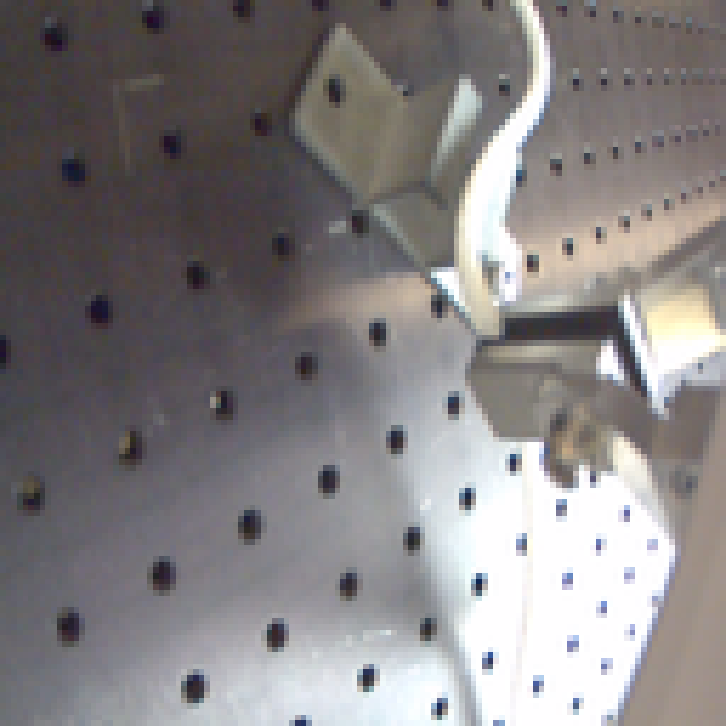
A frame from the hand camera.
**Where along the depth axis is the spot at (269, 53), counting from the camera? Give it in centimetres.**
Its depth is about 14.7 centimetres.

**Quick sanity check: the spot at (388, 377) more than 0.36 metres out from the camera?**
no

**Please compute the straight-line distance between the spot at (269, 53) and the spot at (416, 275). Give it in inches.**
2.6 inches

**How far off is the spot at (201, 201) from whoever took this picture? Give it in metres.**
Estimated at 0.138 metres.

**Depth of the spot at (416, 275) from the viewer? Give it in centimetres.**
It's 17.8 centimetres away.

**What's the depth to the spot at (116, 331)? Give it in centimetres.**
The camera is 12.6 centimetres from the spot at (116, 331).

